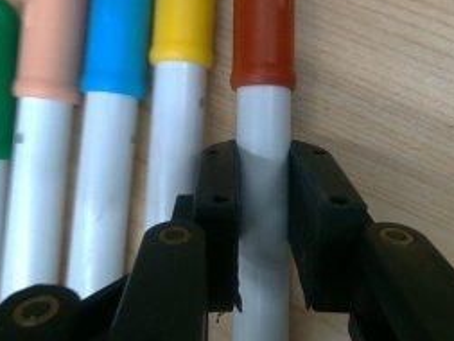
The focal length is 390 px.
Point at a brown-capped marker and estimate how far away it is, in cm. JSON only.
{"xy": [261, 42], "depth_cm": 8.6}
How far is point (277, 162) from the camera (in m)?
0.089
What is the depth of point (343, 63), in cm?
11.5
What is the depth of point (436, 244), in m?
0.112
